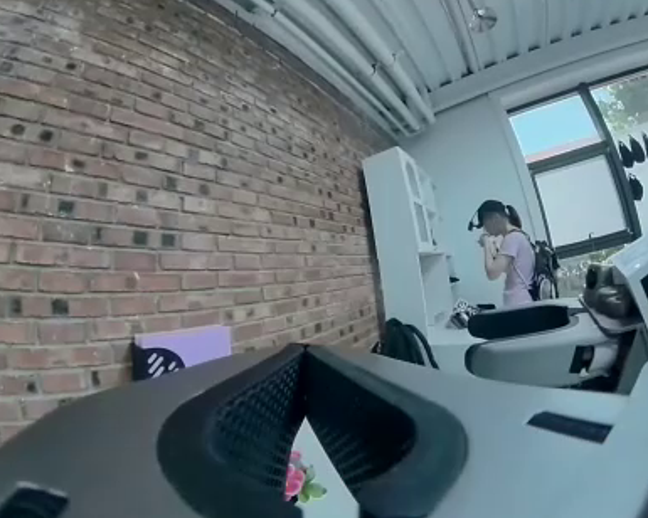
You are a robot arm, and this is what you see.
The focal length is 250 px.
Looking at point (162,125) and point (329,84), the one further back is point (329,84).
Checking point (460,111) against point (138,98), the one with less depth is point (138,98).
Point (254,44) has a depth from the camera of 99.2 centimetres.
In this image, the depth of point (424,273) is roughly 199.4 centimetres.
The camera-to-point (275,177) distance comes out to 101.1 centimetres.
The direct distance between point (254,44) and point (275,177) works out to 76.2 centimetres.
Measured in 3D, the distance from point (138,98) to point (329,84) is 137.0 centimetres.
